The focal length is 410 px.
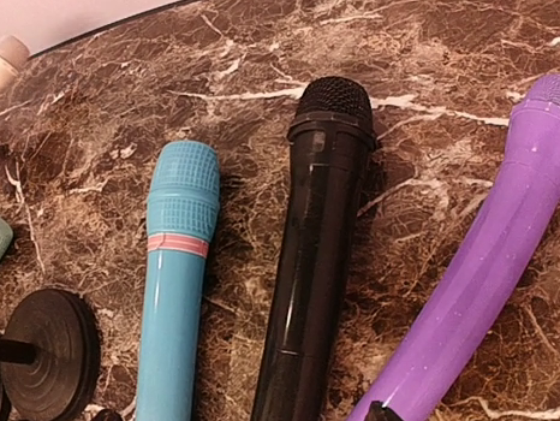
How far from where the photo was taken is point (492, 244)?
0.558 ft

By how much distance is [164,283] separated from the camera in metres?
0.22

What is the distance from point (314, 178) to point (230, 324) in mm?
101

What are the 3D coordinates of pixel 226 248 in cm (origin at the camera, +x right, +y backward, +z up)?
(-3.3, -25.5, -2.4)

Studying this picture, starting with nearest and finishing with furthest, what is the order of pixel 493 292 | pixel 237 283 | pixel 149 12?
pixel 493 292
pixel 237 283
pixel 149 12

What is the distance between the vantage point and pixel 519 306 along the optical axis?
185 mm

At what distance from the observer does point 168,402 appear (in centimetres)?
20.3

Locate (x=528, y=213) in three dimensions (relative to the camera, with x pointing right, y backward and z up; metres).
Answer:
(0.115, -0.168, -0.001)

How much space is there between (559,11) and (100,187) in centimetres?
38.5

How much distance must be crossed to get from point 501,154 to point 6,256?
16.38 inches

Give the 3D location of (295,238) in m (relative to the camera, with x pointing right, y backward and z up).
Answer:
(0.007, -0.194, -0.013)

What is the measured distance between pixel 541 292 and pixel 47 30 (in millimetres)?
595

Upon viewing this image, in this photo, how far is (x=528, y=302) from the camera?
0.602ft

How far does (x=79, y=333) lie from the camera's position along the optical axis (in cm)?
25.3

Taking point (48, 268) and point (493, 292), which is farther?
point (48, 268)

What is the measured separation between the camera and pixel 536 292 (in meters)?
0.18

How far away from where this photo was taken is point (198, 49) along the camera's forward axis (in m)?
0.34

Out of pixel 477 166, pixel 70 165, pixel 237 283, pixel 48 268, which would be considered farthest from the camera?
pixel 70 165

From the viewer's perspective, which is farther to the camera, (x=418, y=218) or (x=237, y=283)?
(x=237, y=283)

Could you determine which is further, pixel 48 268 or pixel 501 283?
pixel 48 268

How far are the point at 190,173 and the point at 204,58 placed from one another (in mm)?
143

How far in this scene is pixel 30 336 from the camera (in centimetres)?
26.2

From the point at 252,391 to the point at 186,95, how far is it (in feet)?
0.74
